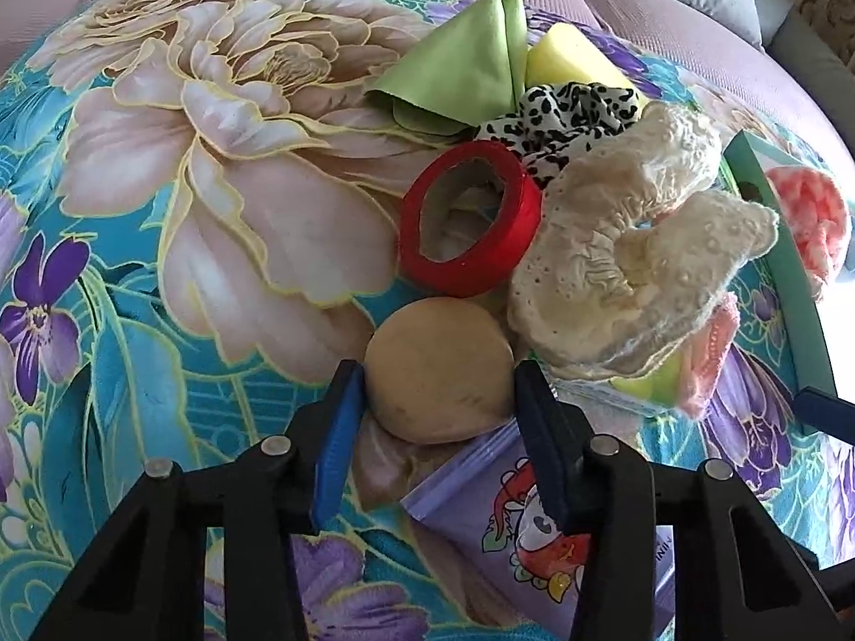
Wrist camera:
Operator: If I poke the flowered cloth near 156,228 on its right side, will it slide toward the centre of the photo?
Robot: No
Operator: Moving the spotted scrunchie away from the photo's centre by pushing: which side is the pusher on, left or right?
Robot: Left
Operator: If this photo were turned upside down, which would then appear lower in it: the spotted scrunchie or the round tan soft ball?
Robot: The spotted scrunchie
